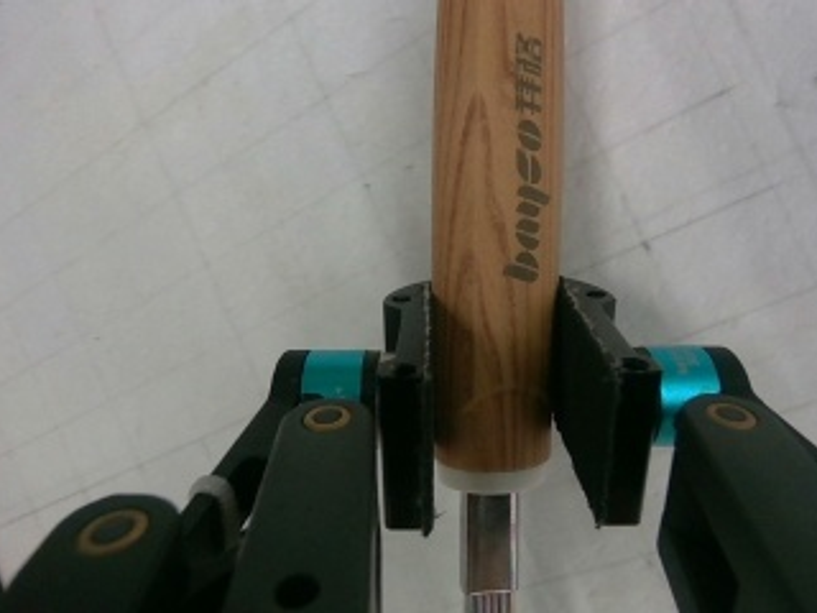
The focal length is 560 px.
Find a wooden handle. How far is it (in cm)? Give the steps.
Location: (499, 34)
Edge pixels: (435, 244), (558, 247)
Size in the image = √((558 − 435)² + (247 − 244)²) = 123 px
True size ≈ 1.8 cm
Distance from the camera = focal length × true size ÷ size in the image = 560 × 1.8 ÷ 123 = 8.2 cm
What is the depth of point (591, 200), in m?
0.11
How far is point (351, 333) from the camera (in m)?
0.13
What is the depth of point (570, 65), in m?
0.10
